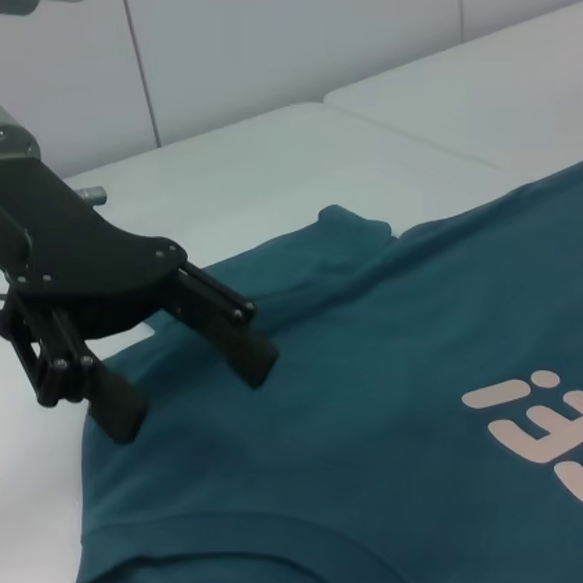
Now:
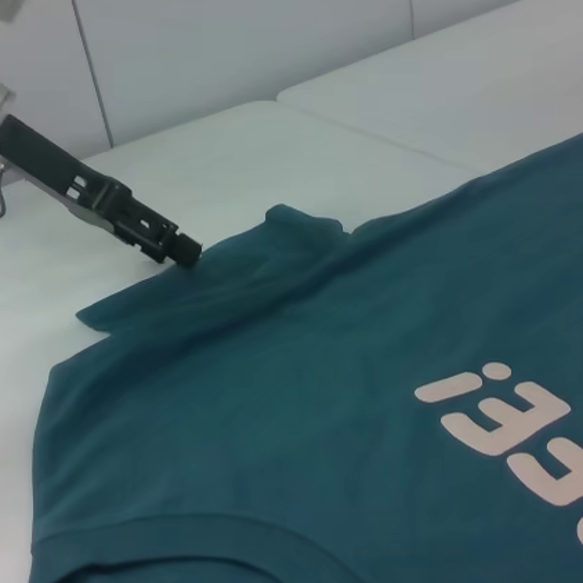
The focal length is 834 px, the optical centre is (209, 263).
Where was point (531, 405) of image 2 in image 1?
[579, 414]
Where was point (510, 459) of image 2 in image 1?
[557, 467]
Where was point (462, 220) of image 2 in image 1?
[511, 226]
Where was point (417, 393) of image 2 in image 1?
[464, 399]
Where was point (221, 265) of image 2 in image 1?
[268, 267]
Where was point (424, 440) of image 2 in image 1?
[471, 445]
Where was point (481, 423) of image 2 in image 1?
[529, 430]
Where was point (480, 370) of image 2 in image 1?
[528, 378]
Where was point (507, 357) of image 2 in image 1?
[557, 365]
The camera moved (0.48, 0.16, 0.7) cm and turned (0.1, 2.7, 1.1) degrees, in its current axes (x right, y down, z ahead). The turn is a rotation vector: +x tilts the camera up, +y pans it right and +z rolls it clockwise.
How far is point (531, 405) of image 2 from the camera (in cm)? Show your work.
Same point in image 1: (579, 414)
Lens distortion: small
Corrected for the turn = (579, 414) rotated by (-0.1, -2.7, -1.1) degrees = (536, 406)
Shift in x = 536 - 531 = 5 px, too small to triangulate
Estimated depth ≈ 40.3 cm
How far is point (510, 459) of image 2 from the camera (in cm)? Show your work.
Same point in image 1: (557, 467)
Lens distortion: small
Corrected for the turn = (557, 467) rotated by (-0.1, -2.7, -1.1) degrees = (516, 459)
Shift in x = 516 - 510 = 6 px, too small to triangulate
Estimated depth ≈ 37.6 cm
